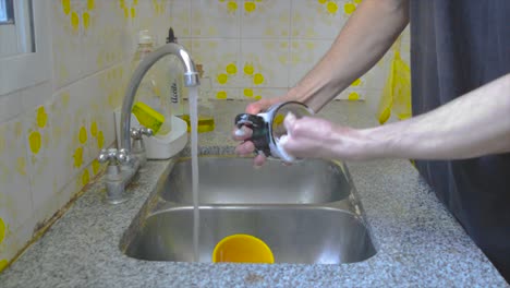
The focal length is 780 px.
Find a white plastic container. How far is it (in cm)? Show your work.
Pixel: (159, 141)
Edge pixels: (116, 129), (186, 143)
Size in the image = √((186 - 116)² + (143 - 129)²) = 71 px
Real size ≈ 15.7 cm
Depth = focal length · real size / size in the image = 780 · 15.7 / 71 = 172.5 cm
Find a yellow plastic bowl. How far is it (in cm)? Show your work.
Pixel: (242, 250)
Edge pixels: (215, 249), (271, 252)
Size in the image = √((271 - 215)² + (252 - 249)²) = 56 px
Real size ≈ 10.5 cm
Depth = focal length · real size / size in the image = 780 · 10.5 / 56 = 146.2 cm
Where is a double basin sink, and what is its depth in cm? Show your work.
Pixel: (256, 211)
Edge pixels: (138, 213), (361, 211)
Size in the image = √((361 - 138)² + (213 - 211)²) = 223 px
Real size ≈ 44.9 cm
Depth = focal length · real size / size in the image = 780 · 44.9 / 223 = 157.0 cm
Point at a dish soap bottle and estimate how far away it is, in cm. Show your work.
Pixel: (149, 90)
Edge pixels: (140, 32), (158, 134)
Size in the image = √((158 - 140)² + (134 - 32)²) = 104 px
Real size ≈ 23.4 cm
Depth = focal length · real size / size in the image = 780 · 23.4 / 104 = 175.5 cm
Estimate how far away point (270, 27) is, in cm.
224.4
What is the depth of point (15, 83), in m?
1.208
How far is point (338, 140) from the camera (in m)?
1.094
